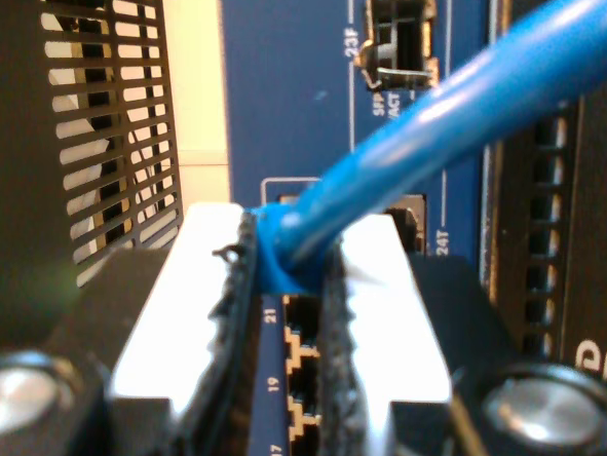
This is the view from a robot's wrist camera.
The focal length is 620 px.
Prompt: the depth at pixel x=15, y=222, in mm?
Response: I'd say 314 millimeters.

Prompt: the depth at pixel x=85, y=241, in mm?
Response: I'd say 382 millimeters.

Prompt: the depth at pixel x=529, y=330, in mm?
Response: I'd say 107 millimeters.

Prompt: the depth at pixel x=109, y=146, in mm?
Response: I'd say 420 millimeters.

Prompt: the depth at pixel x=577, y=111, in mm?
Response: I'd say 99 millimeters.

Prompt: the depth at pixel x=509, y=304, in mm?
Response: I'd say 107 millimeters.

